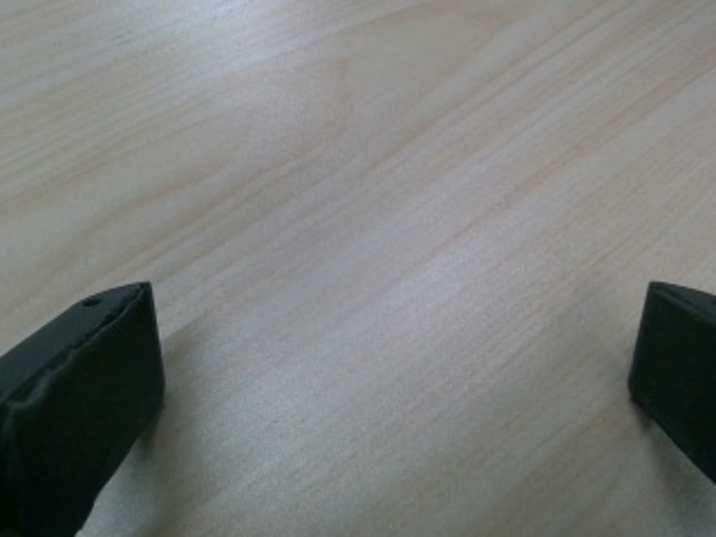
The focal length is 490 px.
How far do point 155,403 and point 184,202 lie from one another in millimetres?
52

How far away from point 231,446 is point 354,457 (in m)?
0.02

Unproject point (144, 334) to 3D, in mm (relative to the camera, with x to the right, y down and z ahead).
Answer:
(-36, 11, 80)

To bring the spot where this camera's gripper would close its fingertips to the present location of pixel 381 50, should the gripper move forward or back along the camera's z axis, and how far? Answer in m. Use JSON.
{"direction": "forward", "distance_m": 0.031}

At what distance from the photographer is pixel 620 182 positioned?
12.5 cm

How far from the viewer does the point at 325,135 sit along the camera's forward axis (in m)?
0.13

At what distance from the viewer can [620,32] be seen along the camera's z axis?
150 millimetres

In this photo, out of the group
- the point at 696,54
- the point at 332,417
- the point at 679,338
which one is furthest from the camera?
the point at 696,54

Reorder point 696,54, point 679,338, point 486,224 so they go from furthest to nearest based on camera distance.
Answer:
1. point 696,54
2. point 486,224
3. point 679,338

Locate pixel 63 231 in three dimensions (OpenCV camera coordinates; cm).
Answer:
(-7.1, -0.9, 11.5)

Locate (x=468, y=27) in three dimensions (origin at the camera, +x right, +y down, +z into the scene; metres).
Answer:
(0.034, -0.074, 0.150)

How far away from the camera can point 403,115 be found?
134 mm

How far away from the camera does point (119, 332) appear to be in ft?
0.24

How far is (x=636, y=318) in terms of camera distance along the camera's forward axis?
10.8 cm

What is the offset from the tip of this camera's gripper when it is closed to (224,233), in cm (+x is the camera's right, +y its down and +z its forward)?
(-3.9, -1.6, 0.2)

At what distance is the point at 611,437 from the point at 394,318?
4.9 cm

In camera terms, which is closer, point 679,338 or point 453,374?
point 679,338

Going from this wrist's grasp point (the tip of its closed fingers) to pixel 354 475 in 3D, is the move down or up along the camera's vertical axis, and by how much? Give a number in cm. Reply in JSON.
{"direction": "down", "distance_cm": 3.2}

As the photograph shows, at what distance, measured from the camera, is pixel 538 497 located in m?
0.09

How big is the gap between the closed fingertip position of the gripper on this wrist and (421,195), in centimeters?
2.8

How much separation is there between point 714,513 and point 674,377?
0.04 metres

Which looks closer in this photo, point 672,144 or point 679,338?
point 679,338

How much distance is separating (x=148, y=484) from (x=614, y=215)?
0.12 m

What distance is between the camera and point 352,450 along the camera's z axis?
0.311ft

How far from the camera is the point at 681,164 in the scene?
12.8cm
